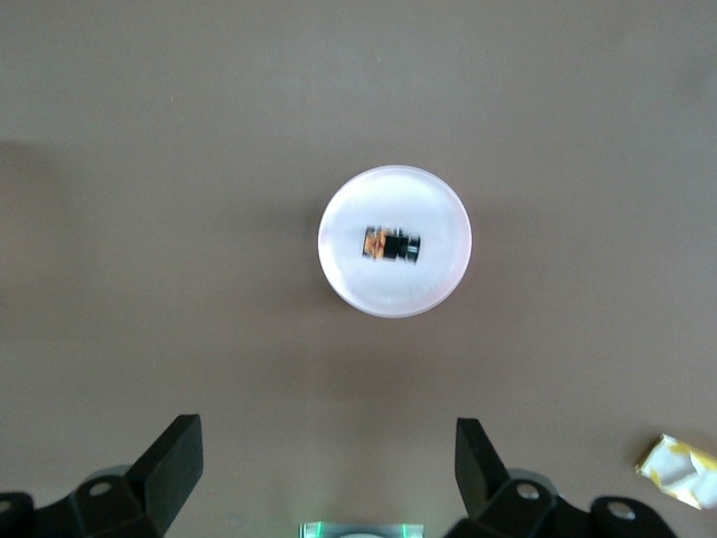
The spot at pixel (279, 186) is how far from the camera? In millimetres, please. 521
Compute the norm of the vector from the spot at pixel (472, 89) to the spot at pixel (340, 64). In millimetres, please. 151
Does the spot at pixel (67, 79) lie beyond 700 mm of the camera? no
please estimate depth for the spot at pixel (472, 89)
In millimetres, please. 486
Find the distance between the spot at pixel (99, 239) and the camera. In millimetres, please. 542
